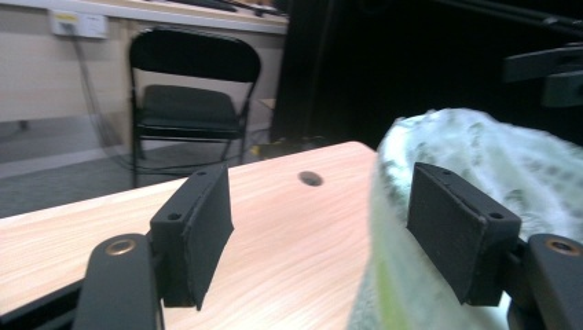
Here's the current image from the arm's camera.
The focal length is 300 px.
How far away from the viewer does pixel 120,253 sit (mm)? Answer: 58
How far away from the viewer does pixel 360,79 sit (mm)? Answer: 1570
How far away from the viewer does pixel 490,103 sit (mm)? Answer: 1135
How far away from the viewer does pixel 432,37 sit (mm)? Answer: 1264
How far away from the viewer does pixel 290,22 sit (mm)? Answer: 1436
